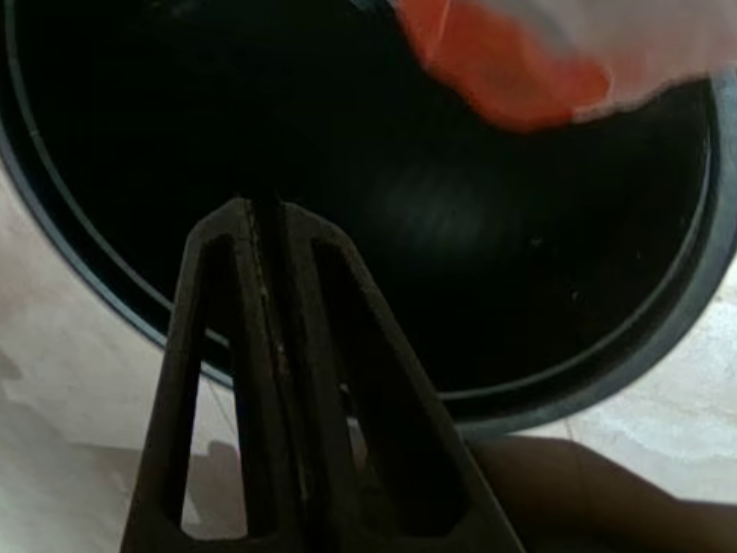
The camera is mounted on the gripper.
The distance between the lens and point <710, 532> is 0.759 m.
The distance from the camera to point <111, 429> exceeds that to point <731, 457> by 0.267 m.
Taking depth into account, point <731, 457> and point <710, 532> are 0.081 m apart.
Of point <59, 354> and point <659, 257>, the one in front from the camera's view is point <659, 257>.
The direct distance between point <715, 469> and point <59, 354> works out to 0.579 m.
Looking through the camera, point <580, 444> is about 0.752 m away.
